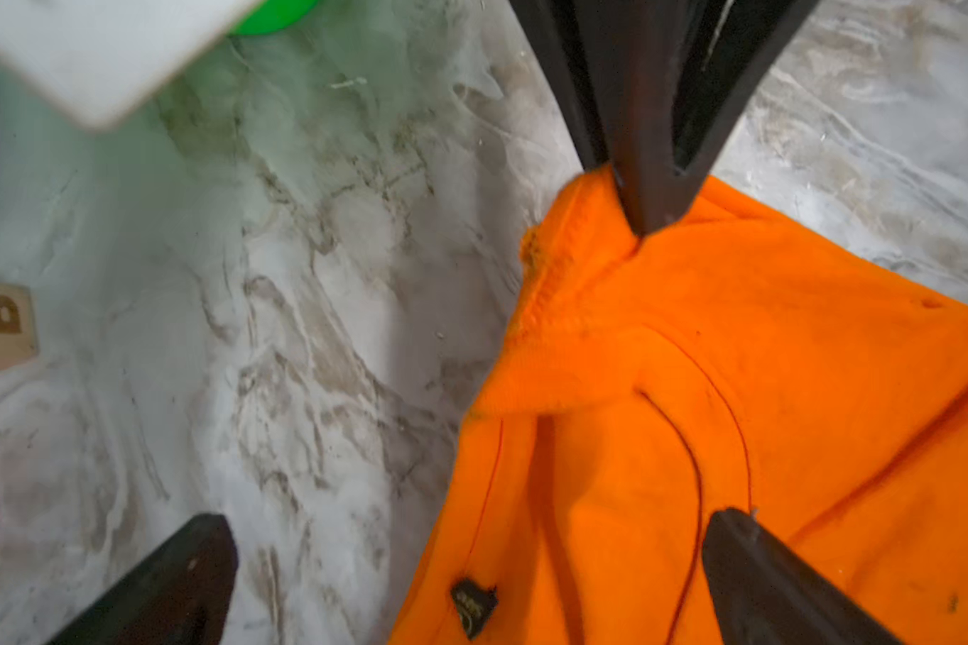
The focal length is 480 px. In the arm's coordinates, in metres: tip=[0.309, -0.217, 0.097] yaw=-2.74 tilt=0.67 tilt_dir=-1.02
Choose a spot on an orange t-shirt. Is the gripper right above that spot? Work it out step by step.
Orange t-shirt: pixel (720, 365)
Where the gripper would land: (498, 464)
Offset right in the image ≈ 0.077 m
Offset up in the image ≈ 0.030 m
Image right, in the arm's axes = (cos(yaw), sin(yaw)) = (cos(-2.74), sin(-2.74)) = (-0.920, -0.391)
Image up, in the arm's axes = (-sin(yaw), cos(yaw)) = (0.391, -0.920)
Move = offset right · image right + offset up · image up = 0.077 · (-0.920, -0.391) + 0.030 · (0.391, -0.920) = (-0.059, -0.058) m
Target = tip + move = (0.309, -0.217) + (-0.059, -0.058) = (0.250, -0.275) m
Distance to move = √((-0.059)² + (-0.058)²) = 0.083 m
Lined up (within 0.02 m)? 0.083 ≥ 0.02, so no
